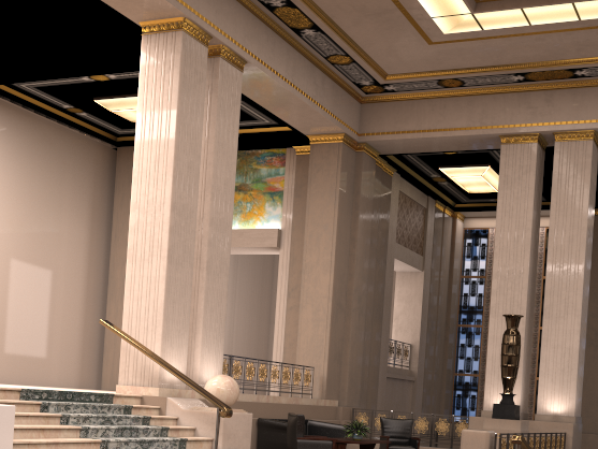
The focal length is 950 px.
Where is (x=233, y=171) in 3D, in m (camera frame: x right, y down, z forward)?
(-1.03, -0.81, 15.41)

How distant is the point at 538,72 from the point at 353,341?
6.18 metres

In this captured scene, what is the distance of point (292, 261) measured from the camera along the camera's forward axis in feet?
65.8

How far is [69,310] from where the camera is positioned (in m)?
20.3

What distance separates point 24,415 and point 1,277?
872 centimetres

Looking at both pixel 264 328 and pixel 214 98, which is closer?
pixel 214 98

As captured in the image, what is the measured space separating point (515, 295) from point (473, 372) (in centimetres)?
795

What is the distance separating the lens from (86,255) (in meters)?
20.9

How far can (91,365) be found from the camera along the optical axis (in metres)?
20.8

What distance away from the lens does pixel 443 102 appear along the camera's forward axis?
19.1 m

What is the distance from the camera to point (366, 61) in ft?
58.8

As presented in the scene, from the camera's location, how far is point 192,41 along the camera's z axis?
47.5 feet

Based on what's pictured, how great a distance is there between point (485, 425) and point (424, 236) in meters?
8.58

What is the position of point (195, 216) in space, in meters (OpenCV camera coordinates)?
(-1.53, -0.10, 14.37)

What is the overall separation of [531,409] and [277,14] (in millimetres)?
13274

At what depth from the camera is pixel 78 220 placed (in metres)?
20.7

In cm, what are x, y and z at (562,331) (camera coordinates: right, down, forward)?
(487, 194, 1732)

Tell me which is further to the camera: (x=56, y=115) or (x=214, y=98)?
(x=56, y=115)

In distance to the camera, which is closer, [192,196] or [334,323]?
[192,196]

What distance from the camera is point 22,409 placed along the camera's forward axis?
35.3 ft

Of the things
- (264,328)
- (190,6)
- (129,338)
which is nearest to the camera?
(129,338)

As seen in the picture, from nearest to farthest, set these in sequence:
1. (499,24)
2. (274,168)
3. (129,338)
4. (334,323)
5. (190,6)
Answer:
1. (129,338)
2. (190,6)
3. (499,24)
4. (334,323)
5. (274,168)

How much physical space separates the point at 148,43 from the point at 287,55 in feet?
10.4
